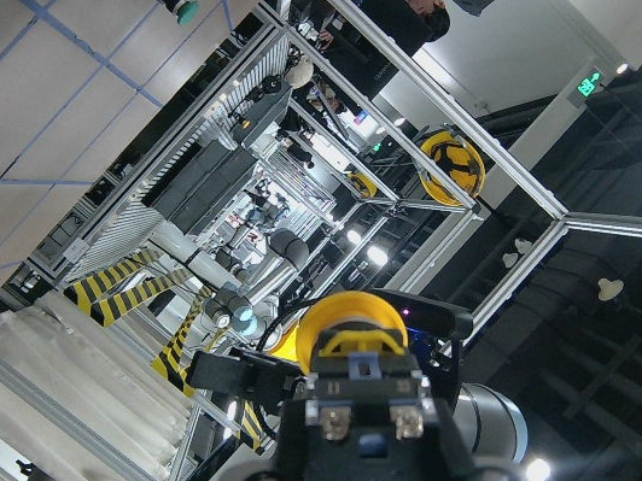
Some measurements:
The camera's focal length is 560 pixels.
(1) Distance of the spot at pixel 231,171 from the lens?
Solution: approximately 2155 mm
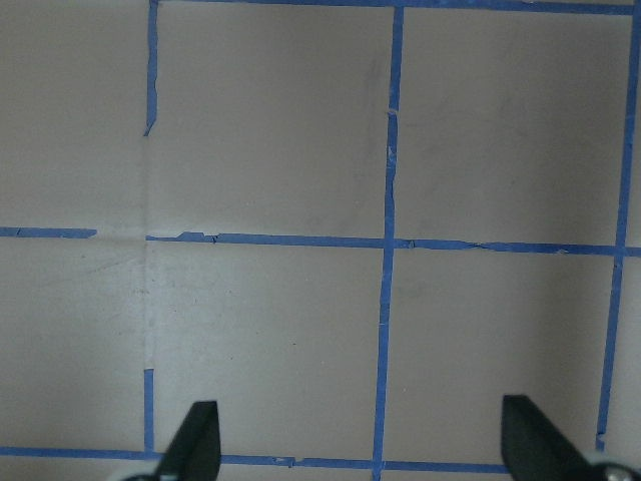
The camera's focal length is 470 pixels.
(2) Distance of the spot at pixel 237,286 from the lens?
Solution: approximately 484 mm
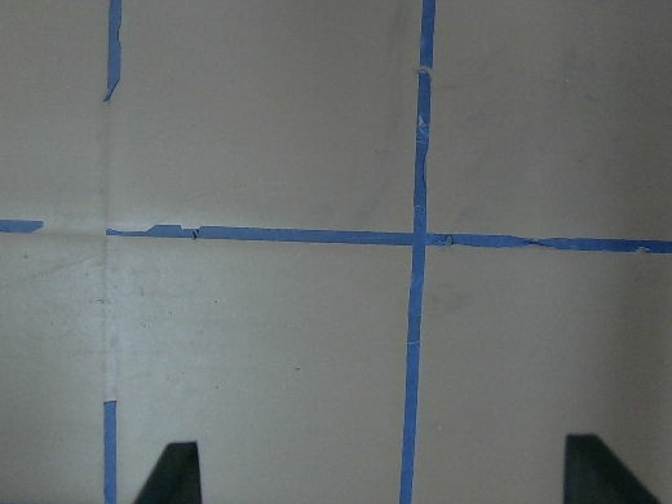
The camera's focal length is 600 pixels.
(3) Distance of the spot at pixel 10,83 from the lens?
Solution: approximately 467 mm
